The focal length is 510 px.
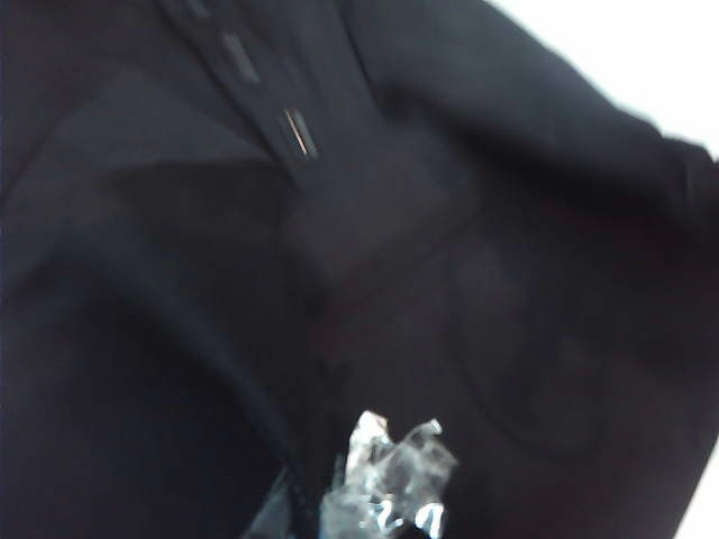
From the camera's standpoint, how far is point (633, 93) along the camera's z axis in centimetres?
34.9

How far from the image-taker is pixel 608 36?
0.365 m

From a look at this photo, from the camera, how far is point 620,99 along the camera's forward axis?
1.118 ft

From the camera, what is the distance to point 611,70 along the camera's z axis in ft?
1.148

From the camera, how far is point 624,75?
0.354 meters

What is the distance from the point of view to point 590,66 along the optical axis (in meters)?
0.341

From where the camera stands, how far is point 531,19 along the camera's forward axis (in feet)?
1.103
